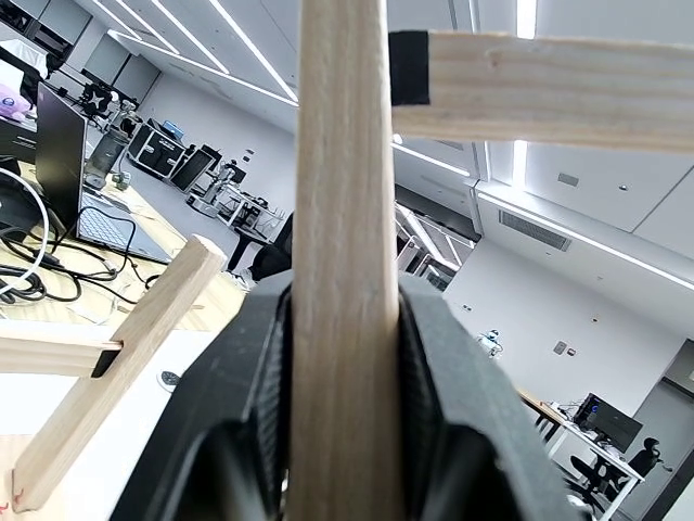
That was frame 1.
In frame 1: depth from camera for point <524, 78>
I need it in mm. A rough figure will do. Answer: It's 105 mm away.
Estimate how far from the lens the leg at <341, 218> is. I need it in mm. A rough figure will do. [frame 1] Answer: 75 mm, roughly.
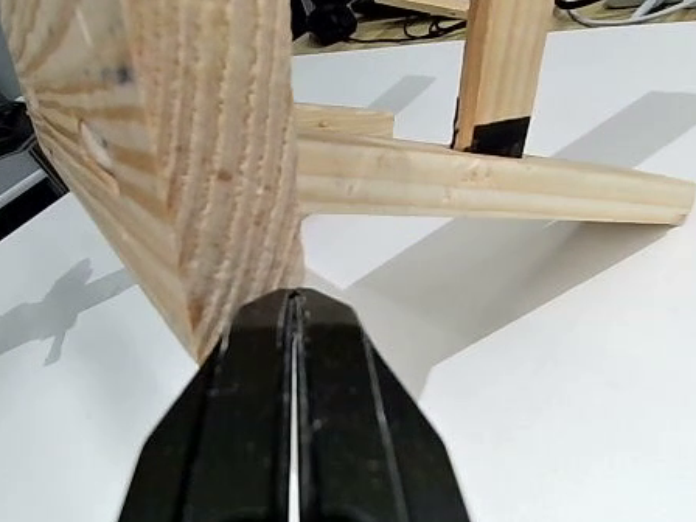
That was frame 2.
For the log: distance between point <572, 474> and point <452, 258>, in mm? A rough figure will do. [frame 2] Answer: Somewhere around 120 mm.
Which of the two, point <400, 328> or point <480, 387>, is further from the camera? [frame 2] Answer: Point <400, 328>.
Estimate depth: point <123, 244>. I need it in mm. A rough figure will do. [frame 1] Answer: It's roughly 782 mm from the lens.
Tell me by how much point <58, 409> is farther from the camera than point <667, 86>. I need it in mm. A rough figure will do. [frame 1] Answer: Around 137 mm, I think.
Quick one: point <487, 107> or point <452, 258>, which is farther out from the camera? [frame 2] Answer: The farther one is point <452, 258>.
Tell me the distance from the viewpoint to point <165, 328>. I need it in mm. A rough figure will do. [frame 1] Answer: Approximately 246 mm.
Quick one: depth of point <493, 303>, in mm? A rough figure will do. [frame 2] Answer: 229 mm.
